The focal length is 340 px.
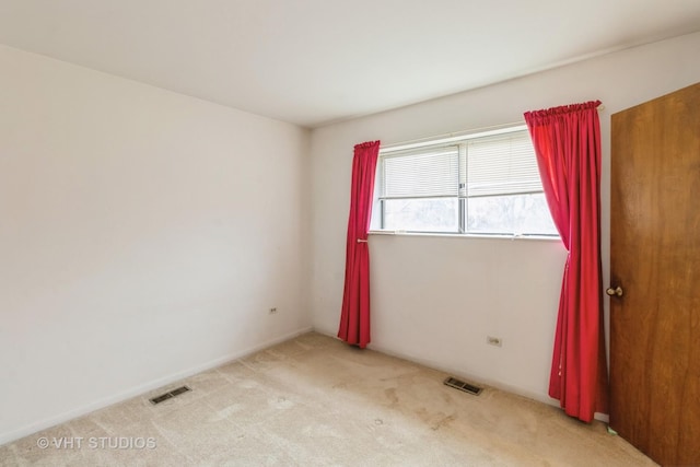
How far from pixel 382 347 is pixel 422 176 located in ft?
5.78

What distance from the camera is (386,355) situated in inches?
132

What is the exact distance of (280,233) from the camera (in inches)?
147

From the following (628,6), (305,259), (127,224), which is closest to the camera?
(628,6)

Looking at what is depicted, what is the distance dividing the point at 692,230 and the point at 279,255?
325cm

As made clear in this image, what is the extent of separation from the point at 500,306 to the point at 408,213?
1.21m

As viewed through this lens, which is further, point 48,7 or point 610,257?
point 610,257

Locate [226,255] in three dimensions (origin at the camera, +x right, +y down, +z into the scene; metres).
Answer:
(-1.19, 0.21, 3.23)

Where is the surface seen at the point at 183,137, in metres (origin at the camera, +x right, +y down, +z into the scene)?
(-1.43, -0.83, 2.88)

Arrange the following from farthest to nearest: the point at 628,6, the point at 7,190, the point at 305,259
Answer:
the point at 305,259 > the point at 7,190 > the point at 628,6

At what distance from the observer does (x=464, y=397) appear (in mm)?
2553

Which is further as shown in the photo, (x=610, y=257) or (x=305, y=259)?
(x=305, y=259)

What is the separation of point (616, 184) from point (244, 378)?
10.1 feet

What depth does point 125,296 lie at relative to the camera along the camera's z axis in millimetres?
2570

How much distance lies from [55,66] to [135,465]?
8.38 ft

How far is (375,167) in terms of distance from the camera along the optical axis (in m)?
3.37

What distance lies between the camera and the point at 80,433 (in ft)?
7.04

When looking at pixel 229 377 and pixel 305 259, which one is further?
pixel 305 259

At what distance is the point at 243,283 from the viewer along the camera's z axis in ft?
11.1

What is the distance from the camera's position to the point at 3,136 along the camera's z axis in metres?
2.06

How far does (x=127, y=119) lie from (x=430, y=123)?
247cm

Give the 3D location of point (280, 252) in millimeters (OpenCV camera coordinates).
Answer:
(-776, 208, 3748)

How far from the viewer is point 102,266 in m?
2.45
